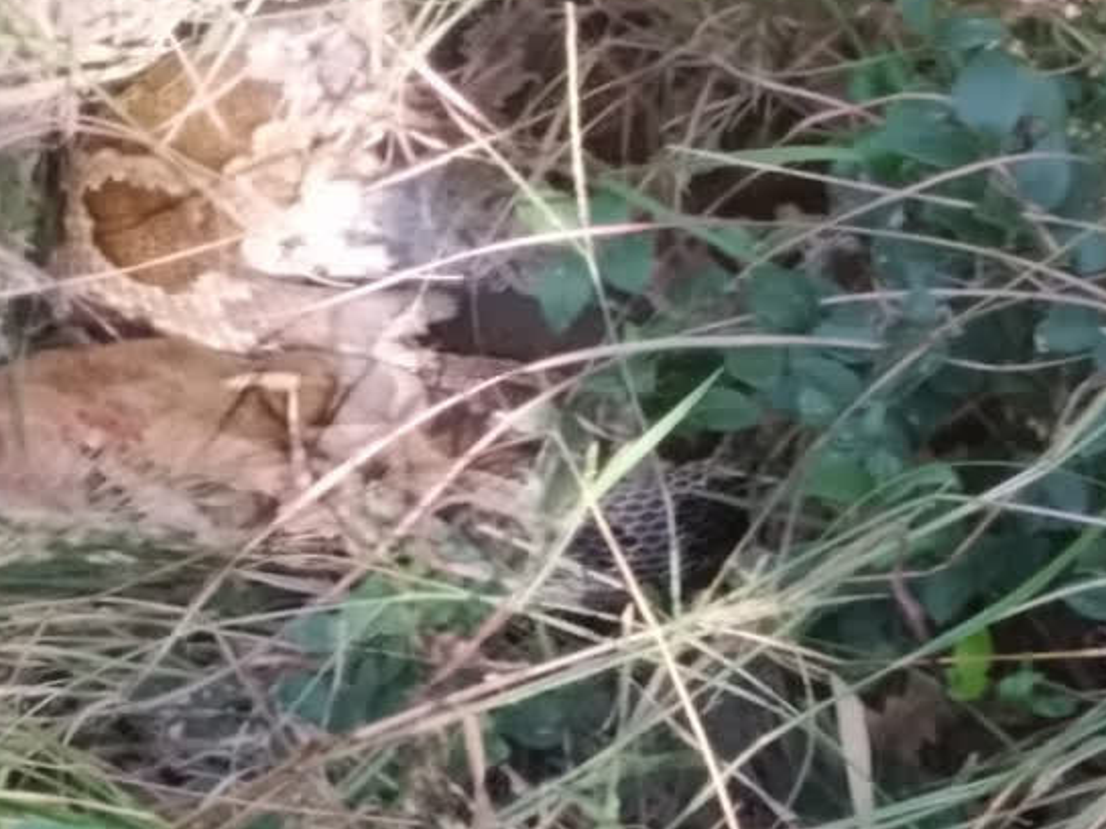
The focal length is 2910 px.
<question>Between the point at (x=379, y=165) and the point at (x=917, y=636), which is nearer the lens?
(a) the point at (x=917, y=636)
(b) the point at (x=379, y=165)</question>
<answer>(a) the point at (x=917, y=636)</answer>
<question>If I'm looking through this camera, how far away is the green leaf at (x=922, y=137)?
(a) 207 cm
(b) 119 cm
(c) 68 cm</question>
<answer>(c) 68 cm</answer>
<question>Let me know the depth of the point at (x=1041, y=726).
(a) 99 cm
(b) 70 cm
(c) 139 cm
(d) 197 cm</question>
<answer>(b) 70 cm</answer>
